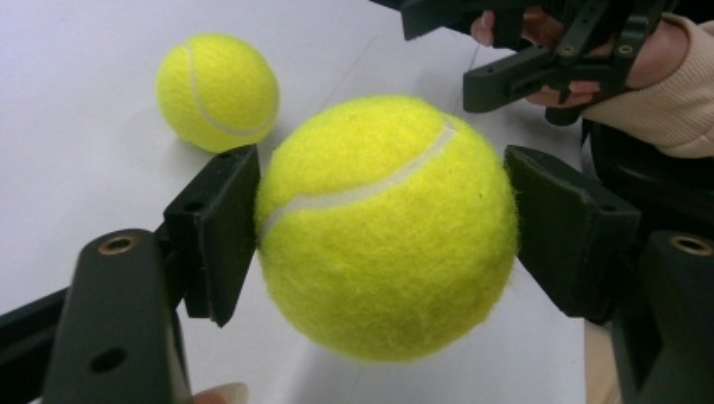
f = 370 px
What's the depth to the white table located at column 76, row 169 (centimeters)? A rough figure will do.
21
Give your best guess for how wide the tennis ball is. Give it in centimeters. A rough figure will do.
6
Find the depth of the tennis ball. Give it in centimeters. A rough figure will do.
7
